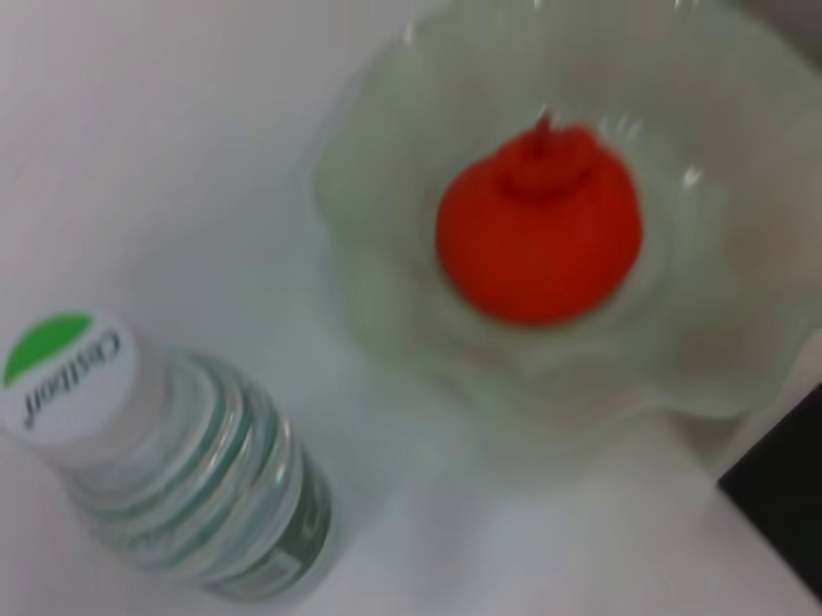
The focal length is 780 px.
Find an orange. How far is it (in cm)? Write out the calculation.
Location: (540, 236)
Endpoints: (456, 287), (629, 173)
Span in pixels = sqrt((629 - 456)^2 + (287 - 173)^2) = 207 px
True span: about 8.6 cm
Depth = focal length * true span / span in pixels = 780 * 8.6 / 207 = 32.4 cm
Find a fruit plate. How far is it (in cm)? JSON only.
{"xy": [374, 309], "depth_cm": 30.8}
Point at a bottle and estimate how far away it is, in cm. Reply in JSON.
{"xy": [168, 476], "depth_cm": 19.2}
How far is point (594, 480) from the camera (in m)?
0.32
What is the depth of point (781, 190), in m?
0.33
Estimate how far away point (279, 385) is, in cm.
34.7
